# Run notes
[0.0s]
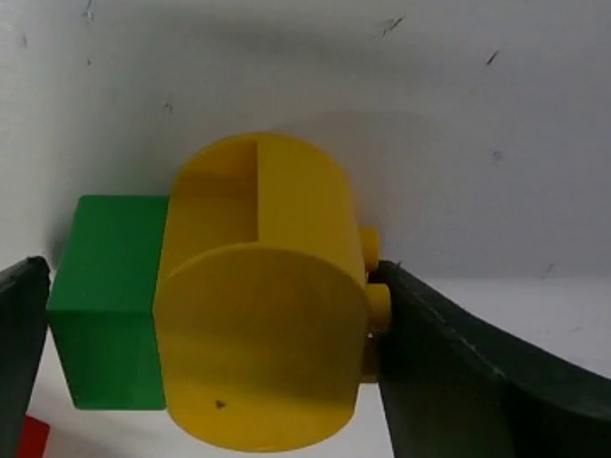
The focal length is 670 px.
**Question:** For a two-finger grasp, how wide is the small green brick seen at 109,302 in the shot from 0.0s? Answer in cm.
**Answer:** About 1.8 cm

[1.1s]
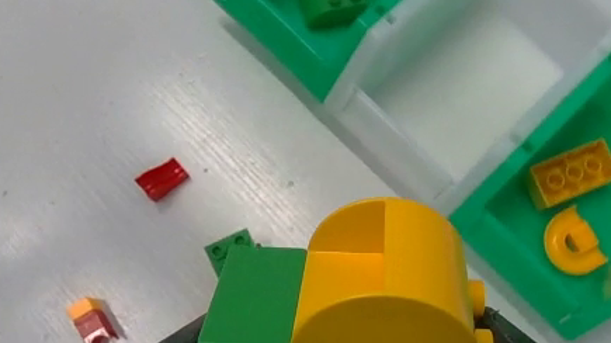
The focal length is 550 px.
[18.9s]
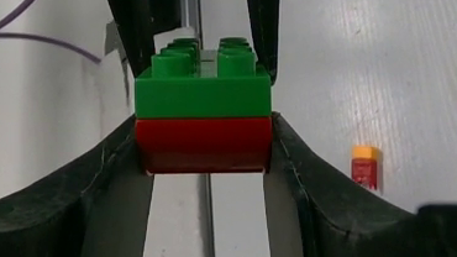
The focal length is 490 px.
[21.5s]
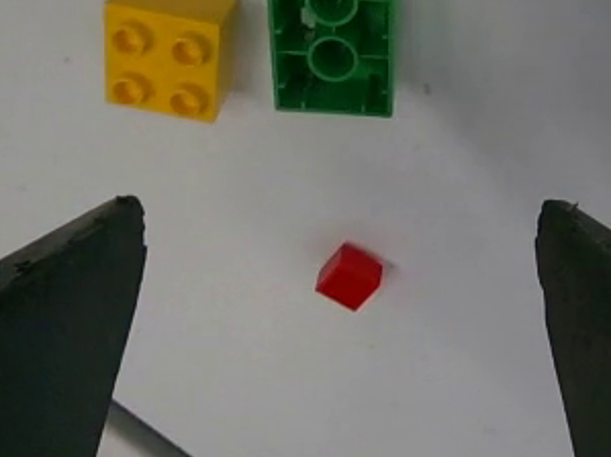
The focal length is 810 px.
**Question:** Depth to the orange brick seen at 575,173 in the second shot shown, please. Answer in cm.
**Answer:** About 41.0 cm

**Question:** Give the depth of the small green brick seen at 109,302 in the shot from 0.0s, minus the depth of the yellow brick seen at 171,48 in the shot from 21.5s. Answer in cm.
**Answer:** -9.4 cm

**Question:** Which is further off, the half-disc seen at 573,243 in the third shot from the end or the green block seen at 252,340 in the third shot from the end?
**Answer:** The half-disc

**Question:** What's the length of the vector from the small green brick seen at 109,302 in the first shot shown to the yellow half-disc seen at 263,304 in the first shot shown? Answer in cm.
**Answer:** About 2.7 cm

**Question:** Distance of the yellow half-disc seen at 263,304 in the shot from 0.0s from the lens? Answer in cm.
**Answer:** About 11.1 cm

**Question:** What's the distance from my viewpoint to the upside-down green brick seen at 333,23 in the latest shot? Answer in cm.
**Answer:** About 20.0 cm

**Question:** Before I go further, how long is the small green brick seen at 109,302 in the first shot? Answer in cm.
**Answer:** About 4.3 cm

